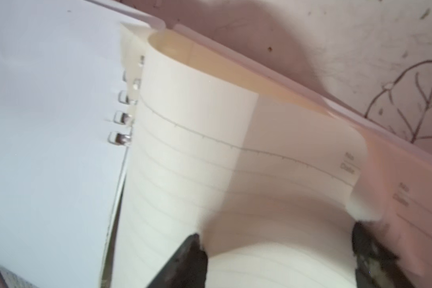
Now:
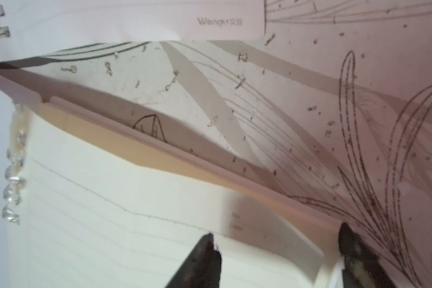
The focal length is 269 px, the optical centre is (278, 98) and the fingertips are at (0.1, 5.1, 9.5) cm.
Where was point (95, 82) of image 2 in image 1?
[351, 9]
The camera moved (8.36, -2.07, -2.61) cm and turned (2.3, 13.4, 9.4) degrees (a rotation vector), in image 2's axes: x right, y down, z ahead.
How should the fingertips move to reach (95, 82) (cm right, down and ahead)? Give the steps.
Match in image 1: (351, 9)
Lens distortion: small
Without the rotation = (351, 9) rotated by (-2.3, -13.4, -9.4) degrees = (272, 18)
Disparity in x = 272 - 95 = 177 px
Pixels from centre = 272 - 278 = -6 px
Depth = (focal length × move right - pixels from centre × move ahead) / disparity = (269 × 8.36 - (-6) × (-2.61)) / 177 = (2248.84 - 15.66) / 177 = 2233.18 / 177 = 12.6 cm
Right of the camera = (x - centre x) × depth / focal length = (95 - 278) × 12.6 / 269 = -8.6 cm
Down from the camera = (y - centre y) × depth / focal length = (82 - 98) × 12.6 / 269 = -0.7 cm
Offset = (right, down, depth) - fingertips = (-8.6, -0.7, 12.6) - (0.1, 5.1, 9.5) = (-8.7, -5.8, 3.1) cm
Between the fingers? no
